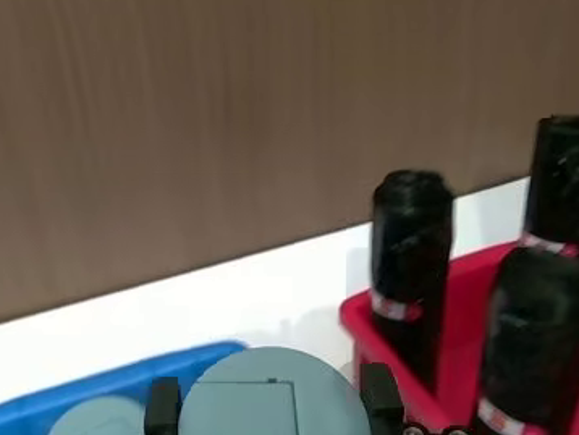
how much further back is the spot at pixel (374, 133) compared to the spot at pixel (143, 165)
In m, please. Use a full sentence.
From the camera, the spot at pixel (374, 133) is more distant than the spot at pixel (143, 165) by 0.078 m.
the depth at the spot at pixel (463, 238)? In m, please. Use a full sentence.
The spot at pixel (463, 238) is at a depth of 0.573 m.
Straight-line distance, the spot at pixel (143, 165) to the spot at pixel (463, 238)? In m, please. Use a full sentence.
The spot at pixel (143, 165) and the spot at pixel (463, 238) sit about 0.287 m from each other.
